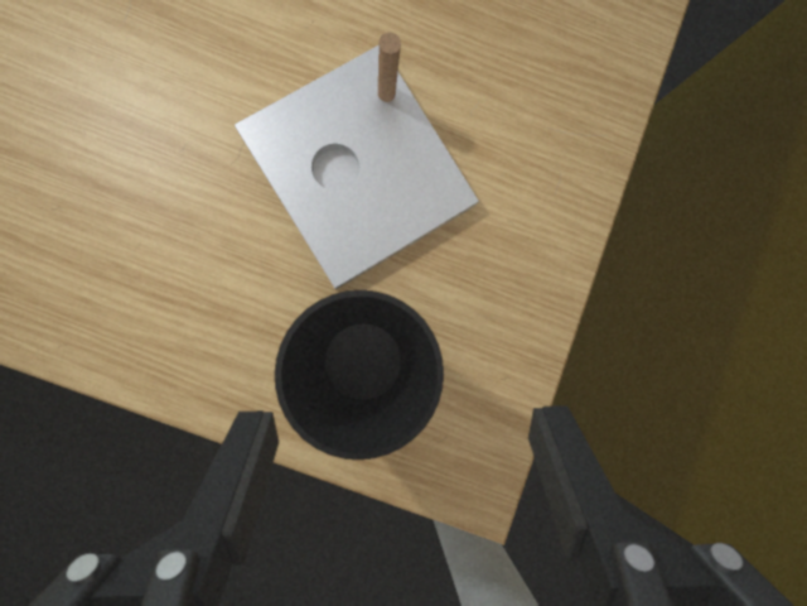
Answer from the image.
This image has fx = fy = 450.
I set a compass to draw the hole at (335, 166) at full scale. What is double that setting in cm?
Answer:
3.0
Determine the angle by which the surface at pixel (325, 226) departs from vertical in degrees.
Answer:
90
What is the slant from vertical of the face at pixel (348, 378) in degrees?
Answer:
90
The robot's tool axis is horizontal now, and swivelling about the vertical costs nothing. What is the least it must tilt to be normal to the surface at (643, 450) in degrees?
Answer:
0
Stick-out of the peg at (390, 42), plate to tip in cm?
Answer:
5.0
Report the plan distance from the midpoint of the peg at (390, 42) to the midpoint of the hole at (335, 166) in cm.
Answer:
5.7
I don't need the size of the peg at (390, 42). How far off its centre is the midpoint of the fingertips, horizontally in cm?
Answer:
17.2
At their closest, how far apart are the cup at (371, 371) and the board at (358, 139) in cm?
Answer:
2.0
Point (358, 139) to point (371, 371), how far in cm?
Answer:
14.3
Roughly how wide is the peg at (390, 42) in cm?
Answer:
1.1
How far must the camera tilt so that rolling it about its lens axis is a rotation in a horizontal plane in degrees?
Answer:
5
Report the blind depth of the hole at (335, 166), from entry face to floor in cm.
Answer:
0.9
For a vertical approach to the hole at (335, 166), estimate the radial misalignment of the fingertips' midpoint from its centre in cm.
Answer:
12.8
